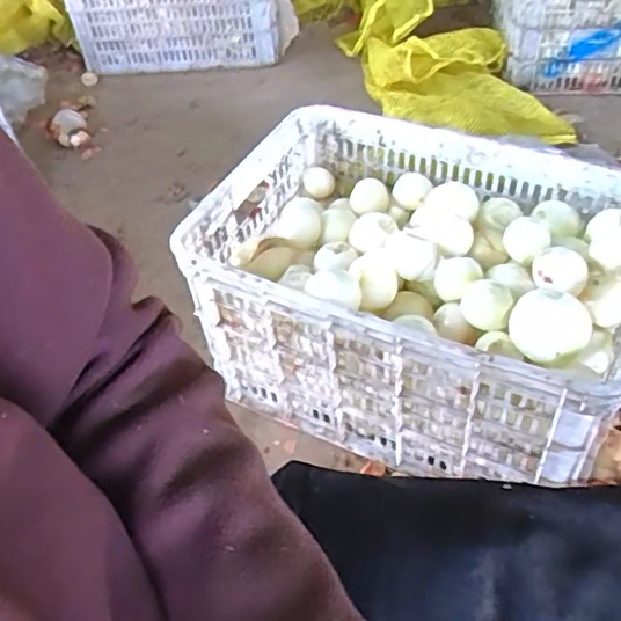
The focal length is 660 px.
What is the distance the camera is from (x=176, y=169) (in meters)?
1.416

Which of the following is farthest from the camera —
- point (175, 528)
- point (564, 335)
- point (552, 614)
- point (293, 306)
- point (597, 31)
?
point (597, 31)

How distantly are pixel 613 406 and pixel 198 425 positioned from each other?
1.519 ft

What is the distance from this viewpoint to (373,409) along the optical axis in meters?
0.809

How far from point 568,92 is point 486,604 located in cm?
130.1

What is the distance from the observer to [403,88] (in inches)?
54.51

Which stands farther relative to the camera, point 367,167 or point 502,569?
point 367,167

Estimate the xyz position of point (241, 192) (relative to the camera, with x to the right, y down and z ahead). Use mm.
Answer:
(-93, -159, 891)

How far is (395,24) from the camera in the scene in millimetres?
1521

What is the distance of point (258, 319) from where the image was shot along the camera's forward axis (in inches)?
31.14

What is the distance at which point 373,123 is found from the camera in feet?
3.043

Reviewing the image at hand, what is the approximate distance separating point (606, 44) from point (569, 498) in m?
1.212

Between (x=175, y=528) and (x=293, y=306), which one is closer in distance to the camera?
(x=175, y=528)

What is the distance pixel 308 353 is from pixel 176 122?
97.7 cm

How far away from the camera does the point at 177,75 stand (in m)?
1.676

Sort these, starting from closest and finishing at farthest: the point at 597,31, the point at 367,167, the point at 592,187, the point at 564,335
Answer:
1. the point at 564,335
2. the point at 592,187
3. the point at 367,167
4. the point at 597,31

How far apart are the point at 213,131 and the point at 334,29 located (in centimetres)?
54.8

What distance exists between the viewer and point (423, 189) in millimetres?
920

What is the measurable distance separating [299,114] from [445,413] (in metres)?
0.482

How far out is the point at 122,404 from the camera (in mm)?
275

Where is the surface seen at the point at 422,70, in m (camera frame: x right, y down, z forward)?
(0.249, -0.537, 1.448)

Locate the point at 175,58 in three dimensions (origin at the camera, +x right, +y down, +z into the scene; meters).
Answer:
(-0.345, -0.645, 1.677)

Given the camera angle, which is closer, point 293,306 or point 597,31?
point 293,306
